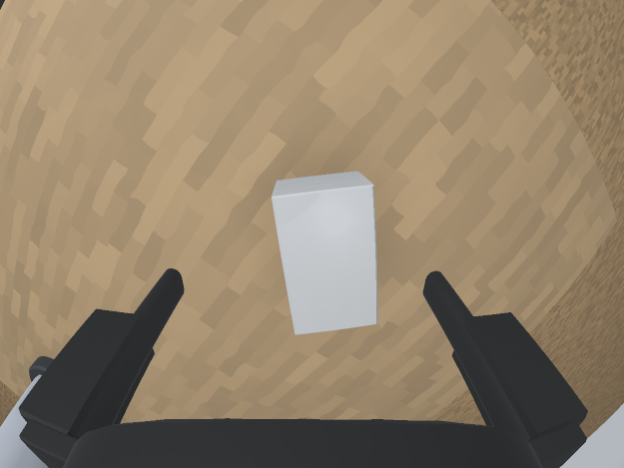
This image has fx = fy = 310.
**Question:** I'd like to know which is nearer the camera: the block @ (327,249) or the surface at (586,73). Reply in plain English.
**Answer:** That would be the block @ (327,249).

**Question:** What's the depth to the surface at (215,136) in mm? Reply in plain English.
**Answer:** It's roughly 180 millimeters from the lens.

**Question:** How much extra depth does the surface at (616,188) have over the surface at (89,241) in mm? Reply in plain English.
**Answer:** The gap is 724 millimeters.

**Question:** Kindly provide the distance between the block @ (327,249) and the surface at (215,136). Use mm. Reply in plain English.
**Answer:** Just about 99 millimeters.

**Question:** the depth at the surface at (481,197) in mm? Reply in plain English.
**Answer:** Close to 202 millimeters.

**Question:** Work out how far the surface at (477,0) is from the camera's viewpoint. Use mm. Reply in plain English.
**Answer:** The depth is 150 millimeters.

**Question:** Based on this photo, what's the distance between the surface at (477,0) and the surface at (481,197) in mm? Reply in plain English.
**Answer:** About 146 millimeters.

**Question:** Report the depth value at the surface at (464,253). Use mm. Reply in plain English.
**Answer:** Looks like 218 millimeters.

